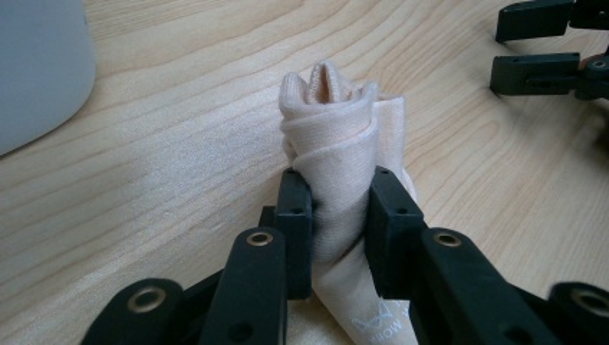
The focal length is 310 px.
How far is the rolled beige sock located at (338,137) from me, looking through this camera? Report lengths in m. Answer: 0.079
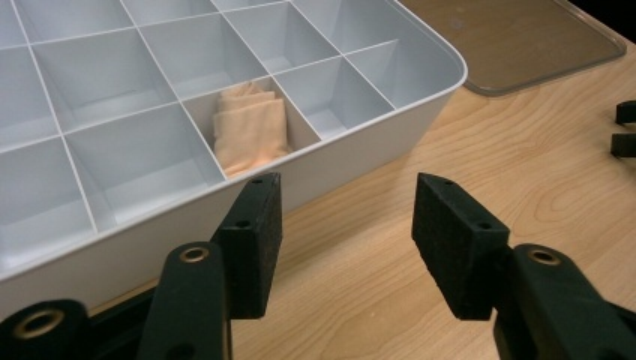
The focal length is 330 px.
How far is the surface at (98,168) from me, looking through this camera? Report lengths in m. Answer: 0.194
